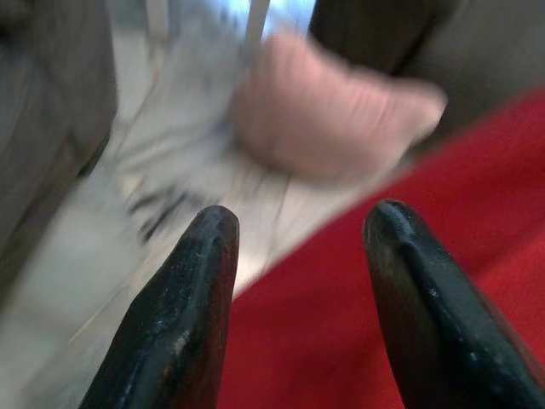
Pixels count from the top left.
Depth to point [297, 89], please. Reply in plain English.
The camera is 69.7 cm from point [297, 89].
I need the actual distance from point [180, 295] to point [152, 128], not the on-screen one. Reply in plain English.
That's roughly 90.5 cm.
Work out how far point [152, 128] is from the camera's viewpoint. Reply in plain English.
I'd say 88.8 cm.
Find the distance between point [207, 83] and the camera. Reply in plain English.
Maybe 98.8 cm.
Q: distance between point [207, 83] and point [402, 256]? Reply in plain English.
Close to 100.6 cm.
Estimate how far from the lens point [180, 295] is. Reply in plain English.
Around 6.1 cm.
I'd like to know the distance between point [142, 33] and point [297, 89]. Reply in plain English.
About 56.4 cm, straight-line.
